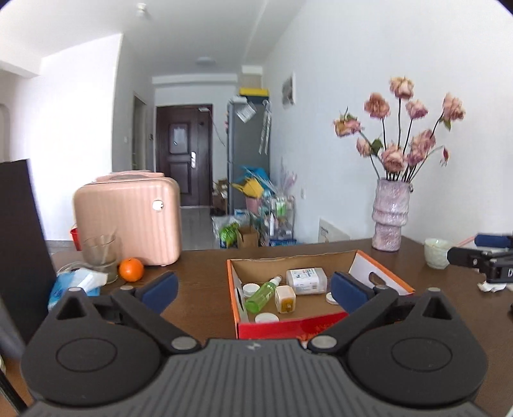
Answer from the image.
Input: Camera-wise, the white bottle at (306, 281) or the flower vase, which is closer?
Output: The white bottle, I think.
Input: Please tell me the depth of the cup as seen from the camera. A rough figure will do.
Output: That's 22 inches.
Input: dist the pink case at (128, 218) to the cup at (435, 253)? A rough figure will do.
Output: I'd say 34 inches.
